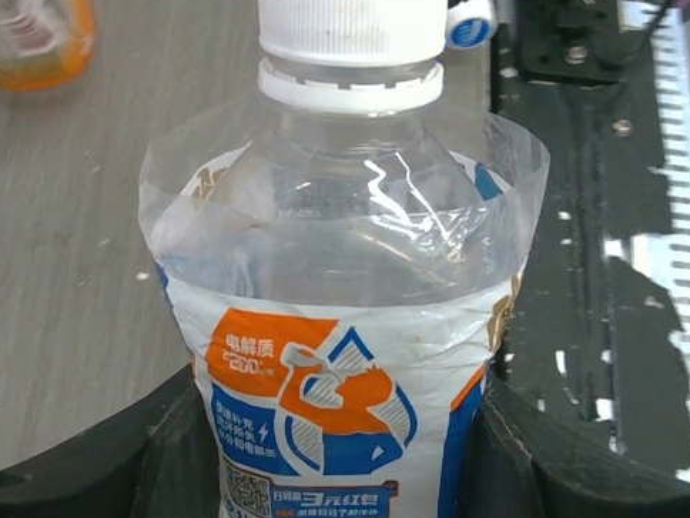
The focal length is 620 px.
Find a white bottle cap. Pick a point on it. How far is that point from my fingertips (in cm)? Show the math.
Where the fingertips would meet: at (331, 364), depth ~ 14.9 cm
White bottle cap: at (351, 2), depth ~ 8.5 cm
Ahead = object depth - fingertip depth = 8.5 - 14.9 = -6.4 cm
Right of the fingertips ~ 0.4 cm
Down from the fingertips ~ -5.8 cm
Distance = sqrt(ahead**2 + right**2 + down**2) = sqrt((-6.4)**2 + 0.4**2 + (-5.8)**2) = 8.6 cm
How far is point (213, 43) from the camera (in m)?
0.380
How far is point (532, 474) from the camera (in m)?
0.079
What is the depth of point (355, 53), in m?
0.089
